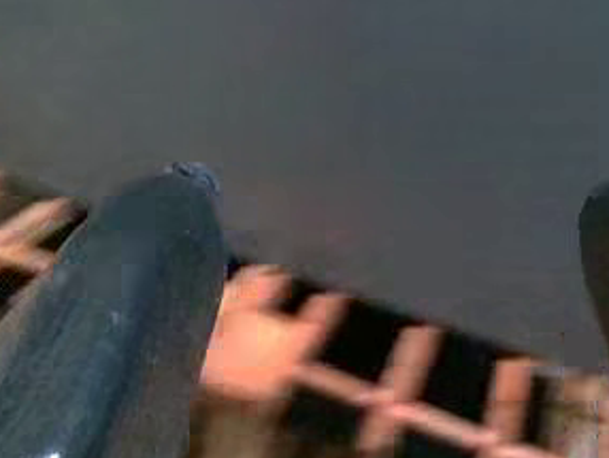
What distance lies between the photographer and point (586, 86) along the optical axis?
1.113ft

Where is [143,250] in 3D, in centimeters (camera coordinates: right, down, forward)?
(-1.3, 0.2, 7.5)

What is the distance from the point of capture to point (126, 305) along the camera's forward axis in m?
0.069

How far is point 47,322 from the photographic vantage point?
0.068 metres

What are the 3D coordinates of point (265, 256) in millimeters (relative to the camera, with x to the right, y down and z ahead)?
(-19, 13, 436)

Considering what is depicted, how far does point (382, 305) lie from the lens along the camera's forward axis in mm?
427

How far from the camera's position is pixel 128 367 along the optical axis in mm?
66

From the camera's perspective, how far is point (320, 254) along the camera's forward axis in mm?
423

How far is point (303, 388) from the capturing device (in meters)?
0.393

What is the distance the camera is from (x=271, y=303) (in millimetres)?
428

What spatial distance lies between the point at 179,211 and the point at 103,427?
0.026 m

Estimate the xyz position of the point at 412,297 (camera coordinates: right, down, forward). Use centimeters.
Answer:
(5.1, 3.2, 41.6)

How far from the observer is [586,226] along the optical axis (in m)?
0.102

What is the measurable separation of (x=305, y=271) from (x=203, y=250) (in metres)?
0.344

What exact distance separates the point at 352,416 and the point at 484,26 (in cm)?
18.1

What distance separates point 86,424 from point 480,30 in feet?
1.019
